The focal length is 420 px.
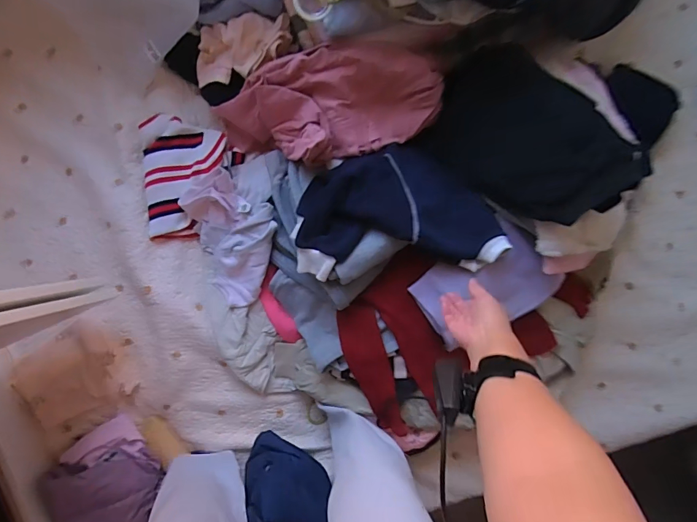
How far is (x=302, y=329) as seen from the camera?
2.880 ft

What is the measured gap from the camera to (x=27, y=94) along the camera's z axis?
0.886 meters

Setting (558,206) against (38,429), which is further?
(38,429)

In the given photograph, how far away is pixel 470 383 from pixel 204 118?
787 millimetres

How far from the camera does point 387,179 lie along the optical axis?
734 millimetres

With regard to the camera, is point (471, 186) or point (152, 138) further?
point (152, 138)

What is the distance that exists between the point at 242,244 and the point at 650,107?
91.7 cm

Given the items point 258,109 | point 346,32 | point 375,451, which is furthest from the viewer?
point 258,109

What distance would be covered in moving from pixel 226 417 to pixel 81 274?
1.532ft

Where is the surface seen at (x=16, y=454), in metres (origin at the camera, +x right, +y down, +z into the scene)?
(-0.725, 0.425, 0.847)

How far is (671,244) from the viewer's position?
3.264 feet

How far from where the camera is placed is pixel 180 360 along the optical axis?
2.996ft

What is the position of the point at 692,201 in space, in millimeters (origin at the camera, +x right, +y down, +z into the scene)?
(738, -128, 985)

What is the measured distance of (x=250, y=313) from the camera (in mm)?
910

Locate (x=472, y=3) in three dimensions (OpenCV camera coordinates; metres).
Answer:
(0.198, -0.418, 0.703)

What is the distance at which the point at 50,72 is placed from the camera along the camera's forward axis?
884 millimetres

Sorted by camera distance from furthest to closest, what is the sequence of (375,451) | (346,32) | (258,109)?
1. (258,109)
2. (346,32)
3. (375,451)

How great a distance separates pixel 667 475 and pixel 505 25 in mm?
1198

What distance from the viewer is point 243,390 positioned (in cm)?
93.5

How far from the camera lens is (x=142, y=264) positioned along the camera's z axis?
0.899m

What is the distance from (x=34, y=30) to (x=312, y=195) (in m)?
0.763

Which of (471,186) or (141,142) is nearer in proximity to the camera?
(471,186)

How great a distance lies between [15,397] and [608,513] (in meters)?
1.088
